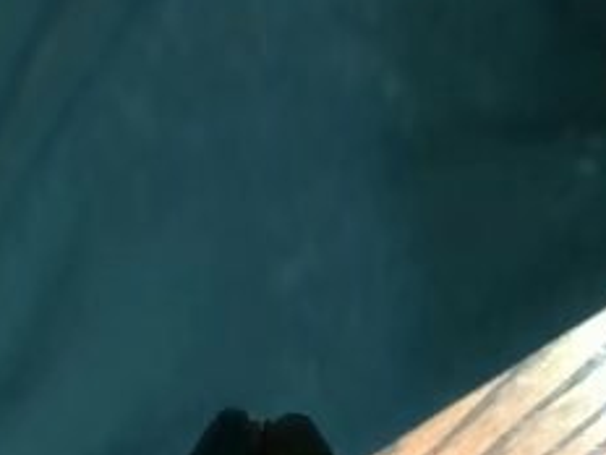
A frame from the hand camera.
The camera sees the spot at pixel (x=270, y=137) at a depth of 19.4 centimetres.
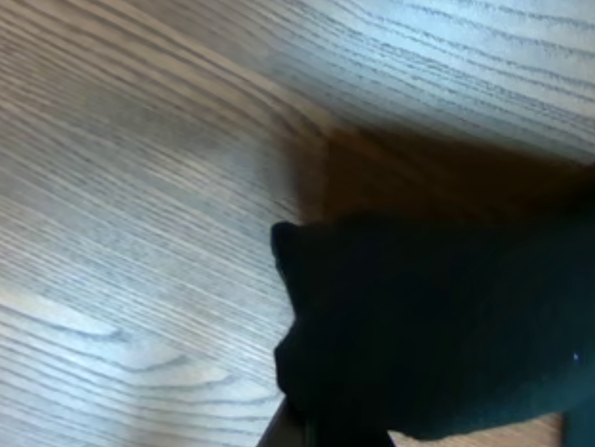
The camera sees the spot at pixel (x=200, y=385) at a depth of 36.8 centimetres.
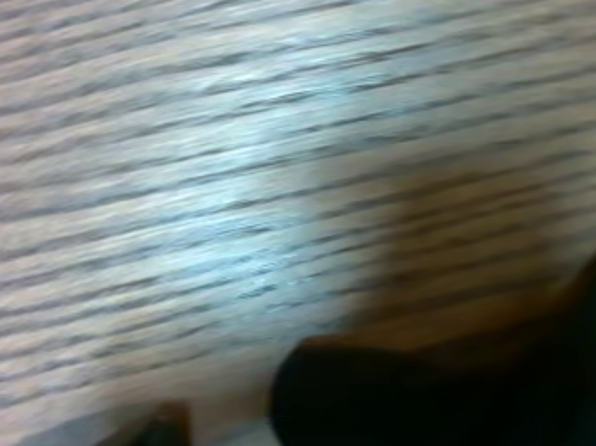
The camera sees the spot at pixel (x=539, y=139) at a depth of 9.2 centimetres.
